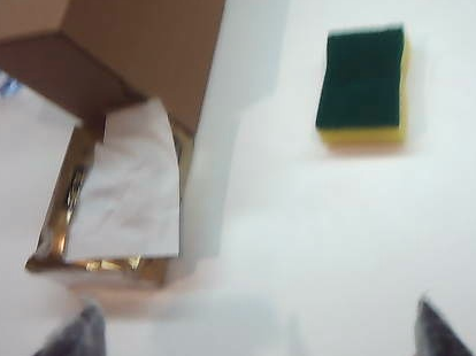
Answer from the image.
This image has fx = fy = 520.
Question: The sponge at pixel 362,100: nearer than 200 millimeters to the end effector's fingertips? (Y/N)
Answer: N

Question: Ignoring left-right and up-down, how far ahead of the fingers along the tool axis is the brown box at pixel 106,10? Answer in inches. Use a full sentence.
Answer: The gripper's remaining advance to be level with the brown box at pixel 106,10 is 12.6 inches.

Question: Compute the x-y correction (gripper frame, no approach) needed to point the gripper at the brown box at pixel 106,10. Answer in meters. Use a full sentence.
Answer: To line the gripper up with the brown box at pixel 106,10 in its own frame, it should move 0.157 meters to the left and 0.069 meters down.

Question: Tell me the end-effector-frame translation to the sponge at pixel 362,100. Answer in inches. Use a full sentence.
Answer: Measured from the fingertips in the tool frame, the sponge at pixel 362,100 lies 1.8 inches to the right, 5.5 inches down and 12.0 inches forward.

